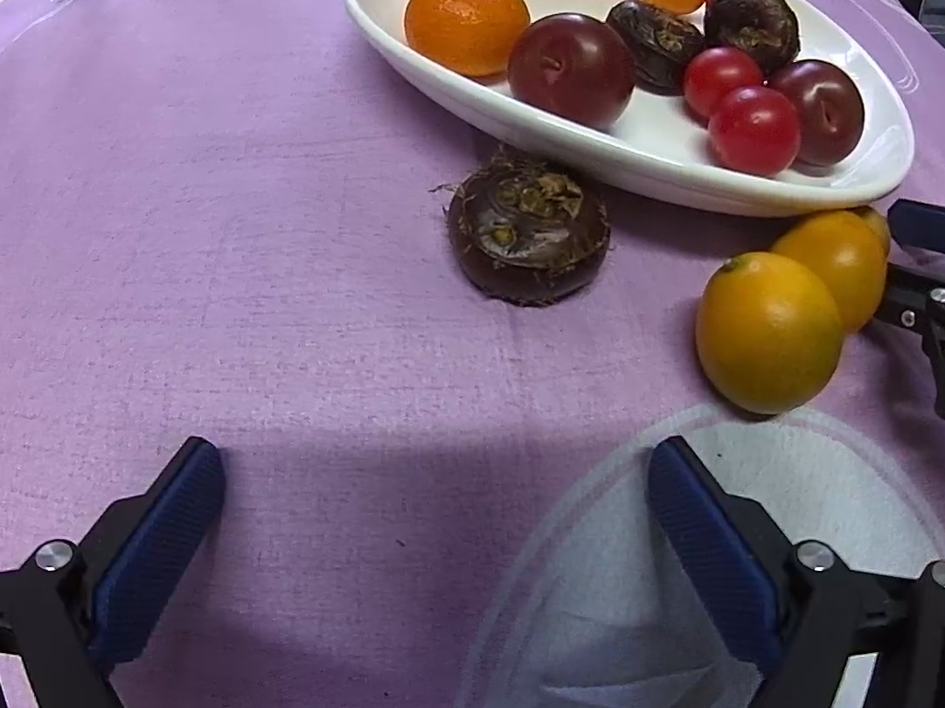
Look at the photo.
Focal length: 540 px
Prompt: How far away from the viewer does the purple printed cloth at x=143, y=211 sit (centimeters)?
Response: 15.3

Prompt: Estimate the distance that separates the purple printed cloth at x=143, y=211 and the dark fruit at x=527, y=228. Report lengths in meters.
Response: 0.119

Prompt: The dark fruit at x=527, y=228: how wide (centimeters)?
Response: 4.1

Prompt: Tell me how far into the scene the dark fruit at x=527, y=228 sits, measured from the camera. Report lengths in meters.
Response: 0.130

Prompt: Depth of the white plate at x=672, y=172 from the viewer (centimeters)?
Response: 11.8

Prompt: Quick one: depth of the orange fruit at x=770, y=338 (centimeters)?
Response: 10.2

